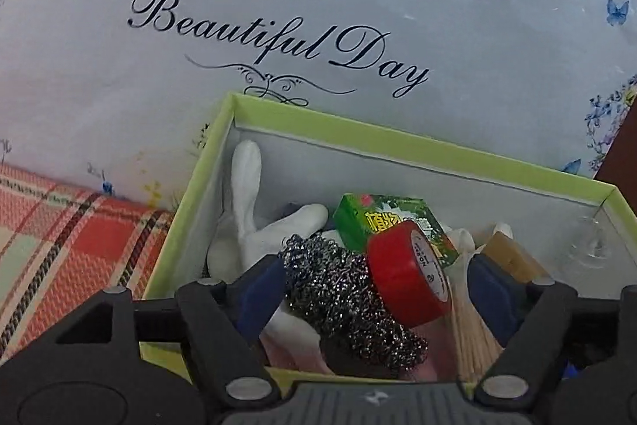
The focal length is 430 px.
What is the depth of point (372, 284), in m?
0.17
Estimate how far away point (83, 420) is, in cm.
4.4
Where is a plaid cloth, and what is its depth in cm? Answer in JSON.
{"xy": [10, 246], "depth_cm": 18.6}
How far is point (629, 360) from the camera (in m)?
0.06
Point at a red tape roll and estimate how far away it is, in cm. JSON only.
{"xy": [406, 273], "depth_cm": 17.0}
